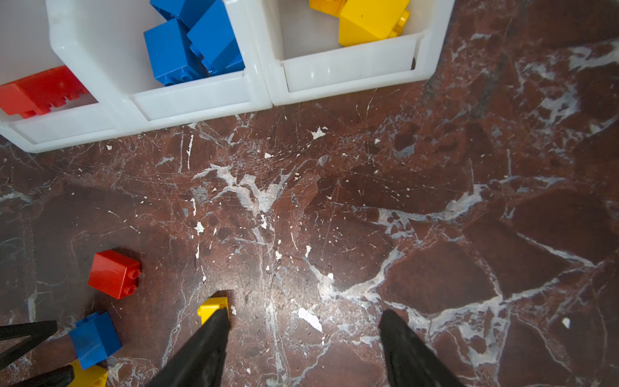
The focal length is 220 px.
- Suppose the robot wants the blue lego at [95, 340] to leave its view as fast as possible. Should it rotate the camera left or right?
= right
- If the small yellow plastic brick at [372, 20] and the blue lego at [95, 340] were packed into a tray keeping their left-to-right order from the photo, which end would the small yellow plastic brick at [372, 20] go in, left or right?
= right
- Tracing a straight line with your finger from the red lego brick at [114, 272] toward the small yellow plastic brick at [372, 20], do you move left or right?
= right
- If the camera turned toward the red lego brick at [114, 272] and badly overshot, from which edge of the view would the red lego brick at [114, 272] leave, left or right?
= right
